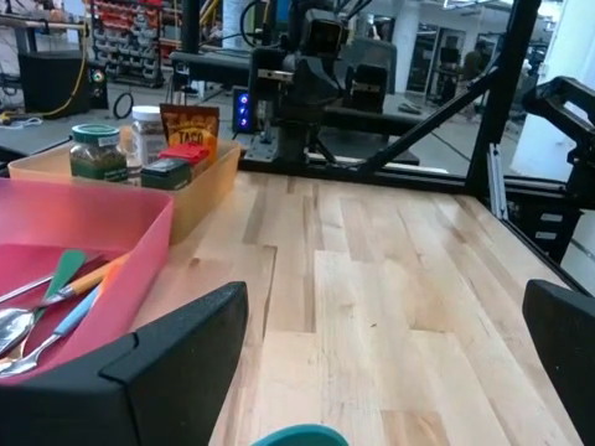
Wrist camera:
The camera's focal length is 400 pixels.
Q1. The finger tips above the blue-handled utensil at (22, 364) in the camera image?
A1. Yes.

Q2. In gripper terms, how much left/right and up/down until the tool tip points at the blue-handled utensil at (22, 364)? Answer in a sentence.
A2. That's 9.0 in left and 4.7 in down.

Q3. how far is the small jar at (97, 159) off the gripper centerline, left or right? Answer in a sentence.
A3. My estimate is 11.2 in left.

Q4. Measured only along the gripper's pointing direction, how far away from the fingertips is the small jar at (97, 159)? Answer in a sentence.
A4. That'd be 13.0 in.

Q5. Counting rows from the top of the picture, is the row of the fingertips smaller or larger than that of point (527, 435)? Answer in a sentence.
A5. The row number is smaller for the fingertips.

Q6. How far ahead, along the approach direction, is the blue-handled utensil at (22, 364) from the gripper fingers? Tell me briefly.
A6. Around 4.7 in forward.

